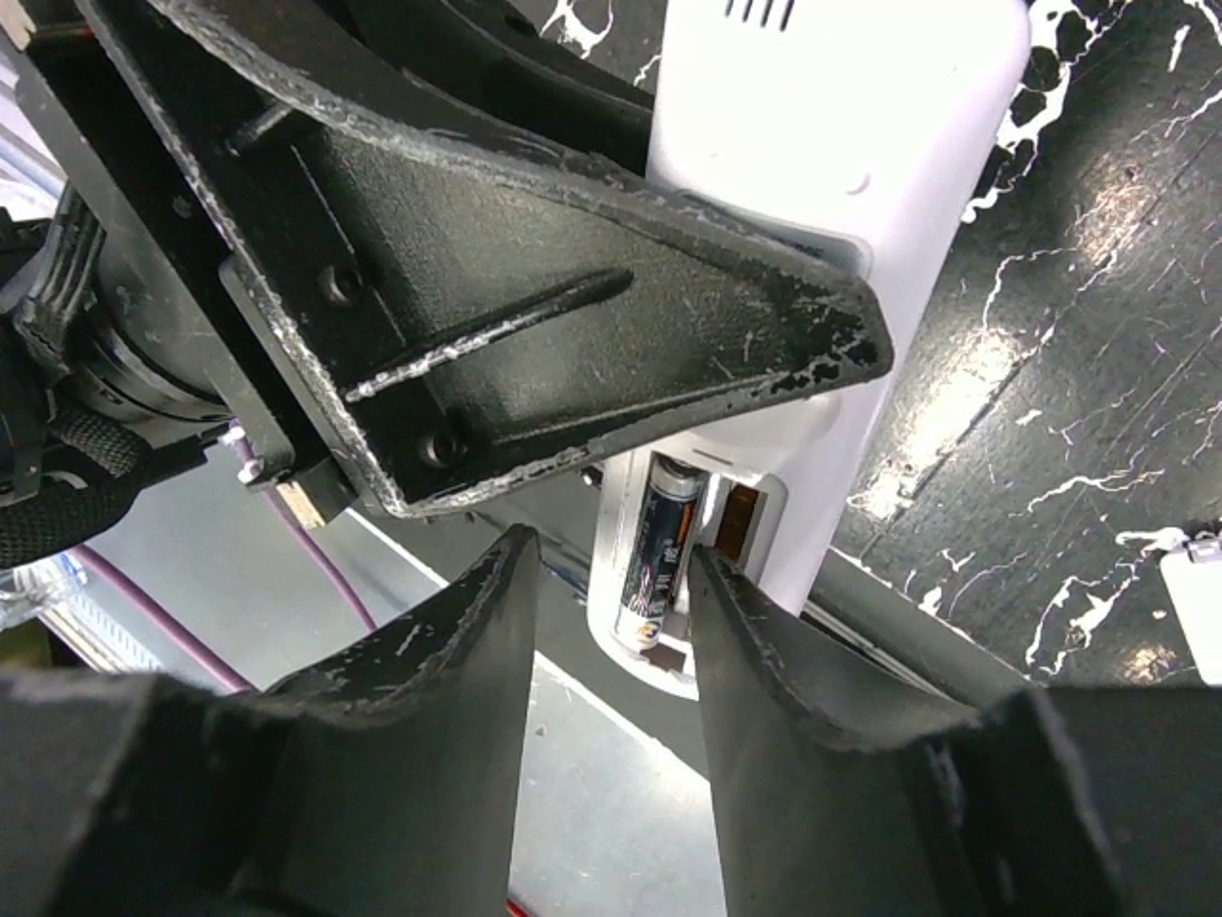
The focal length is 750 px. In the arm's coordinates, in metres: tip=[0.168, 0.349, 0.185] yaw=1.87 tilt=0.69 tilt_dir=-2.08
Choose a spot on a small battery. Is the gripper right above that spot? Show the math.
Small battery: pixel (676, 486)
Going straight down, the gripper lands at: (612, 561)
Offset right in the image ≈ 0.016 m
Offset up in the image ≈ 0.021 m
Image right, in the arm's axes = (cos(yaw), sin(yaw)) = (cos(1.87), sin(1.87)) = (-0.295, 0.956)
Image up, in the arm's axes = (-sin(yaw), cos(yaw)) = (-0.956, -0.295)
Move = offset right · image right + offset up · image up = 0.016 · (-0.295, 0.956) + 0.021 · (-0.956, -0.295) = (-0.025, 0.009) m
Goal = tip + move = (0.168, 0.349) + (-0.025, 0.009) = (0.143, 0.358) m
Distance to move = √((-0.025)² + 0.009²) = 0.027 m
Lined up (within 0.02 m)? 0.027 ≥ 0.02, so no
